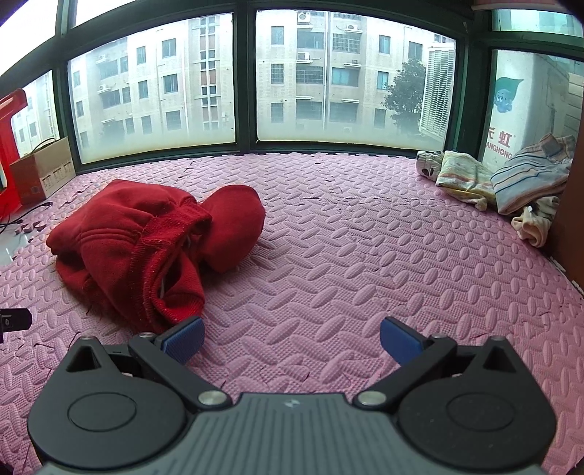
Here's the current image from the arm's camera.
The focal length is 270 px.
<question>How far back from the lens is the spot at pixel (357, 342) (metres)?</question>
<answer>0.199 m.</answer>
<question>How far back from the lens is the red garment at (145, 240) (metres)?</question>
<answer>0.197 m.</answer>
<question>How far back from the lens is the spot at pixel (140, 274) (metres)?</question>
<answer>0.186 m.</answer>
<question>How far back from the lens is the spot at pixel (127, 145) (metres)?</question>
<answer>0.667 m.</answer>
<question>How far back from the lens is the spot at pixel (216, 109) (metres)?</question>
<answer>0.635 m.</answer>
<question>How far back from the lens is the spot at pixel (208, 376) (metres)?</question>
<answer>0.172 m.</answer>
